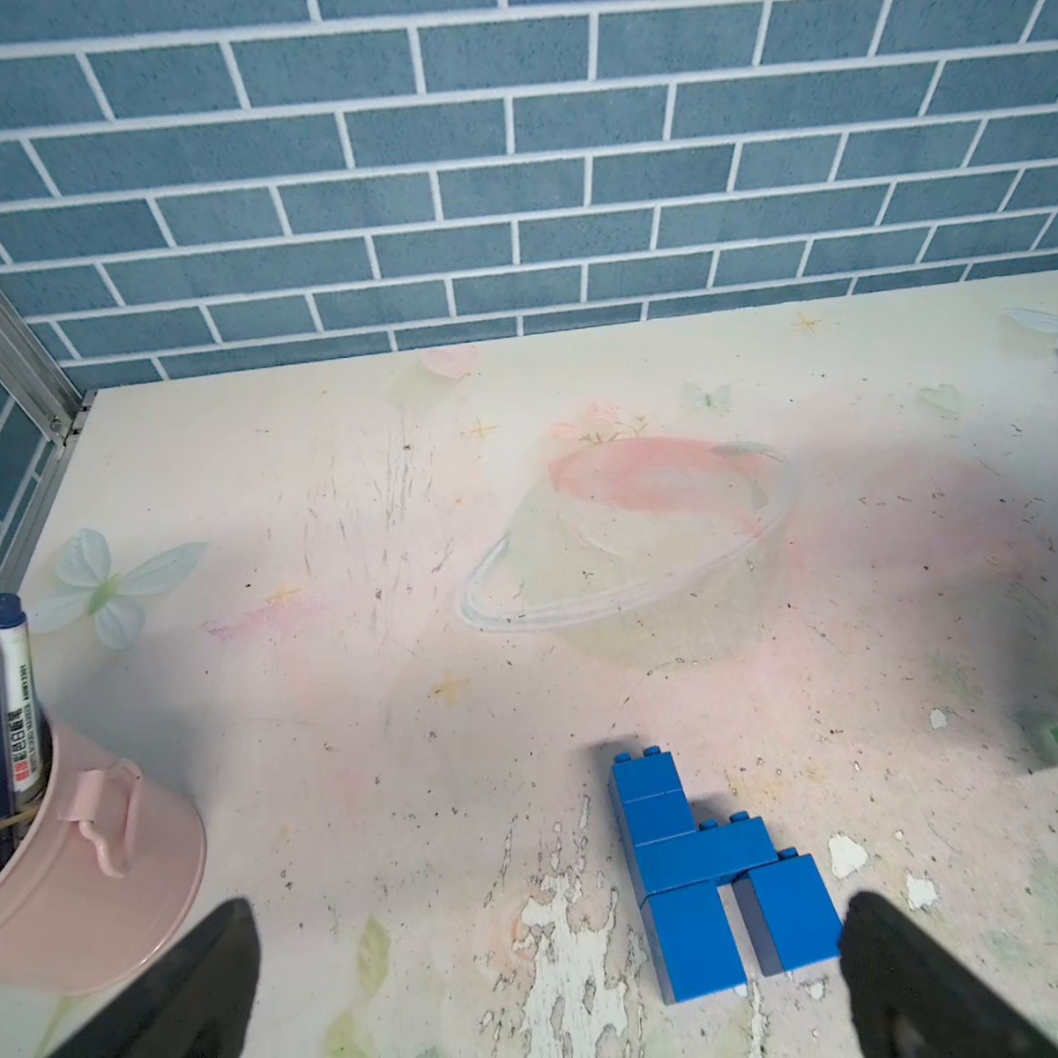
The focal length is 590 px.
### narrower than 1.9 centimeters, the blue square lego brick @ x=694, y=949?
no

